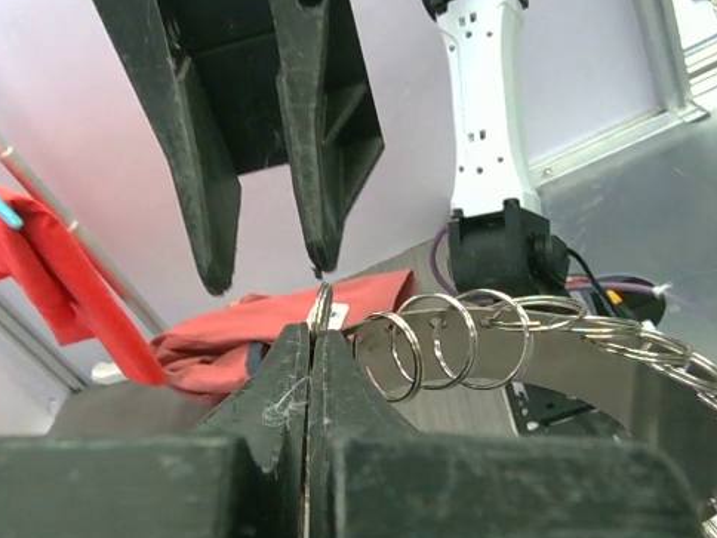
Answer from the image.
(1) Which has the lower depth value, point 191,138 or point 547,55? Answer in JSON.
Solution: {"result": "point 191,138"}
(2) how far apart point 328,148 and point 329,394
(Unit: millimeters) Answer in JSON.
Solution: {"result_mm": 101}
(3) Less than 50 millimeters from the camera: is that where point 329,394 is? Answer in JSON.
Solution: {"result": false}
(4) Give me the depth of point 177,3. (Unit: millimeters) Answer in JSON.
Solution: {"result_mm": 185}
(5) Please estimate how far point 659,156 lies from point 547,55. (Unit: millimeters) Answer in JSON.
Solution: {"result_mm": 177}
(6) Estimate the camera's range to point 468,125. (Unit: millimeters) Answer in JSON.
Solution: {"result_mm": 489}
